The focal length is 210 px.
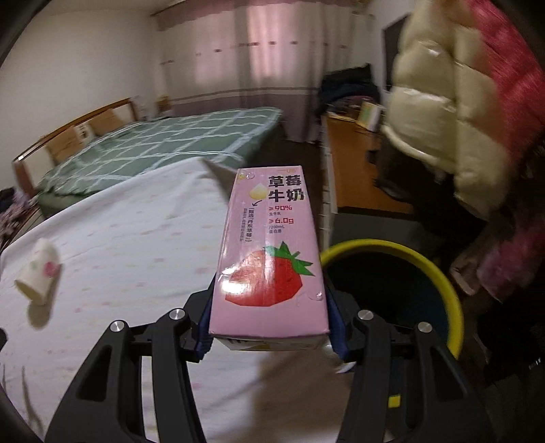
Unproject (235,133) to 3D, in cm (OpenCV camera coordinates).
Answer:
(-21.8, -56.8, 123.5)

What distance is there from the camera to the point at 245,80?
2397mm

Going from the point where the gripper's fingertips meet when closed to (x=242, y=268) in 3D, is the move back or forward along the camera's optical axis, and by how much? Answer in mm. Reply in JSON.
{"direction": "back", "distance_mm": 35}

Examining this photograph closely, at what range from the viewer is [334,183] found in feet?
2.276

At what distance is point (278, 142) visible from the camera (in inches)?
70.55

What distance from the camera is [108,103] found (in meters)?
1.812

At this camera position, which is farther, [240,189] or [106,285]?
[106,285]

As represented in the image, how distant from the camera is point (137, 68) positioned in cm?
203.3

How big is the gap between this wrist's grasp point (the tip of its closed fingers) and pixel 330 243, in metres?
0.574

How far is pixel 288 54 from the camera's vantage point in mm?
2080

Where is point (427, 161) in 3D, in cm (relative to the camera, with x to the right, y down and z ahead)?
(26.6, -10.3, 26.8)

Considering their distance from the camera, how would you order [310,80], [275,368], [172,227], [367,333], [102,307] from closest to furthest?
[367,333] < [275,368] < [102,307] < [172,227] < [310,80]

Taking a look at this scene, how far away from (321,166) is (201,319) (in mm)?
2292

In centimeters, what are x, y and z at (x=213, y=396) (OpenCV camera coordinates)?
(-4.1, 12.7, 11.0)

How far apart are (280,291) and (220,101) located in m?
3.187

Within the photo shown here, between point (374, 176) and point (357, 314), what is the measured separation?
78.5 centimetres

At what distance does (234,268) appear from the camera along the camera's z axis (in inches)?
3.72

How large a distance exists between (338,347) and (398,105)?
0.420 m

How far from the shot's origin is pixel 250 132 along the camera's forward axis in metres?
1.226

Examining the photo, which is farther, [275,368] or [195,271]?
[195,271]

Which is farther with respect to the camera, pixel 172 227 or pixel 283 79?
pixel 283 79

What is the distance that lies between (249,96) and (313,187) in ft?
5.611

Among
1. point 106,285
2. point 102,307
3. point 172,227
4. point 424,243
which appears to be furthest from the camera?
point 424,243

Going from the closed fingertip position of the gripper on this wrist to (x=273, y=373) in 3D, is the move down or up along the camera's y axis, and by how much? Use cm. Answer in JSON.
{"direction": "down", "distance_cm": 7.5}

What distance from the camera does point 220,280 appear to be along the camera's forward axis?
90mm

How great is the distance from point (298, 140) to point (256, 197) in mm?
2817

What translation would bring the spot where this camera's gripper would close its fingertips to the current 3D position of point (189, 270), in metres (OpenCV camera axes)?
(-0.085, 0.014, 0.075)
